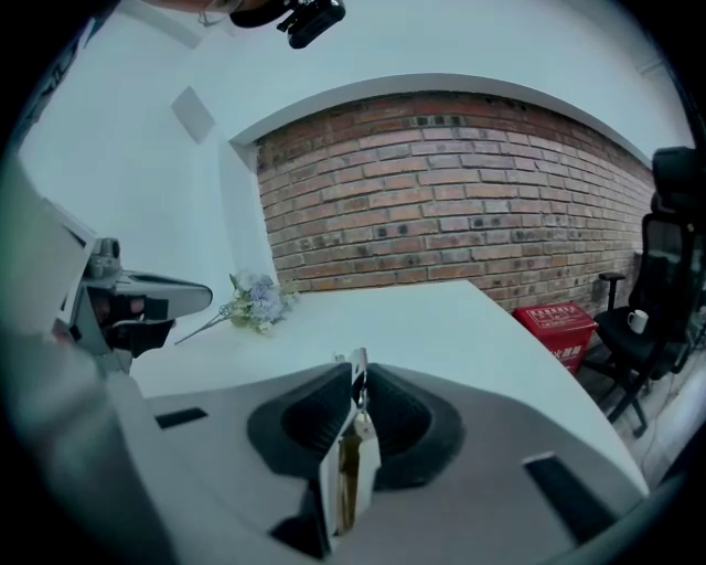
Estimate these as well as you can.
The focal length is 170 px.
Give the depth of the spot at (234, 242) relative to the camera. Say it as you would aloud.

twenty-one inches

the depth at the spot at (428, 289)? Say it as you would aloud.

fifteen inches

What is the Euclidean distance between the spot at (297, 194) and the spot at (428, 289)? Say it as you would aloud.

twenty-four inches

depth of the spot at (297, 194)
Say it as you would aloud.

twenty-four inches

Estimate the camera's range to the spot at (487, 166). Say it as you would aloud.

eighteen inches

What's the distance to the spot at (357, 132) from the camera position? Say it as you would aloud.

twenty inches

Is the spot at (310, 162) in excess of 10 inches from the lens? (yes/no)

yes

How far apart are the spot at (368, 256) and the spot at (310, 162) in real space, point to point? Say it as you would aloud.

eighteen inches

